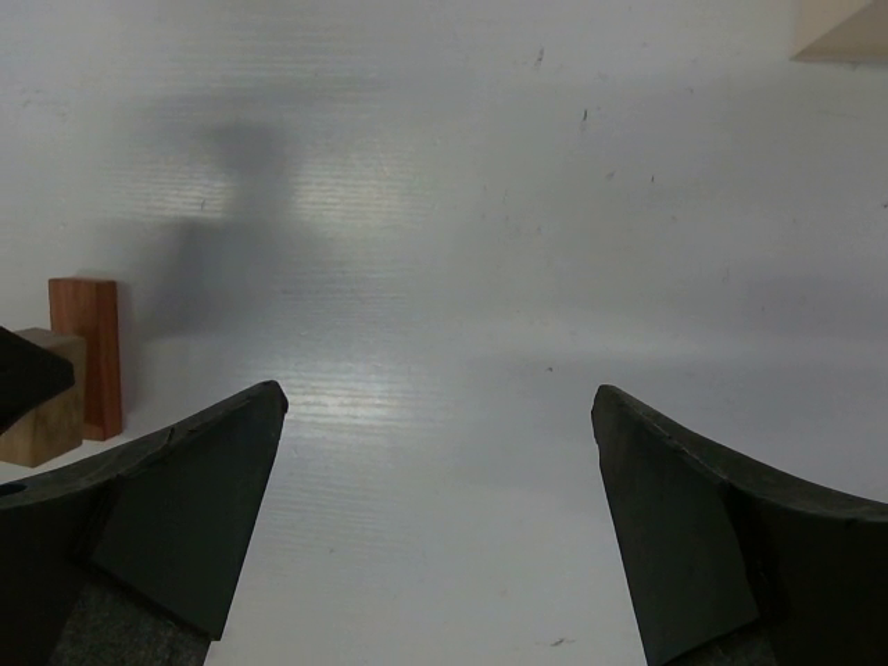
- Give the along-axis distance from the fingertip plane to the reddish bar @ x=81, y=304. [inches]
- 4.5 inches
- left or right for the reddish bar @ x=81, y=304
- Left
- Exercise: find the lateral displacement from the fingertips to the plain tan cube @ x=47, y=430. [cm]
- 19.4 centimeters left
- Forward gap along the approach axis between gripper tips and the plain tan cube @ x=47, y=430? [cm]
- 4.8 centimeters
